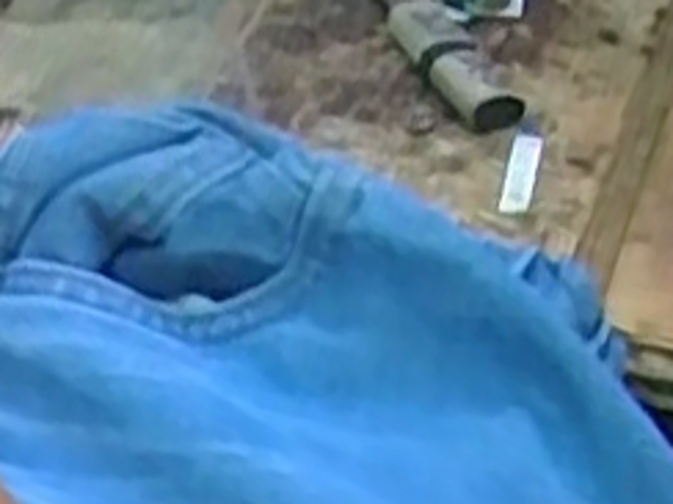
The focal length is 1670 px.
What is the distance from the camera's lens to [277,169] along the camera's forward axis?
1.309 feet

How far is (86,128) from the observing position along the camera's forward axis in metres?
0.411

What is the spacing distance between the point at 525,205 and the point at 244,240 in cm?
8.6

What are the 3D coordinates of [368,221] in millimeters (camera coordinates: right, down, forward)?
(7, -7, 388)

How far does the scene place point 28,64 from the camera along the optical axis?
20.95 inches

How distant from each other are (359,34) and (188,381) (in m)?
0.164

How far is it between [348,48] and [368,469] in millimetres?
176

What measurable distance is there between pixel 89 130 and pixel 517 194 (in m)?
0.115

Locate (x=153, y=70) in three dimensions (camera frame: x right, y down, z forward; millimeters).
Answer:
(-58, -58, 535)

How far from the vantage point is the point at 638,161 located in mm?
472

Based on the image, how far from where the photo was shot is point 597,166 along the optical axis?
0.455 metres

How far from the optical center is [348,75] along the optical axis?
0.492 metres

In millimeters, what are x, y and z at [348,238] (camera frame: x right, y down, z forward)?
(3, -3, 390)

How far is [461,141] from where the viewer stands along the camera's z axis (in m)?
0.467

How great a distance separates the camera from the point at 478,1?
0.514 meters

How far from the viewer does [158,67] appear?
534mm

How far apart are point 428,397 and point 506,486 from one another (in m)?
0.031
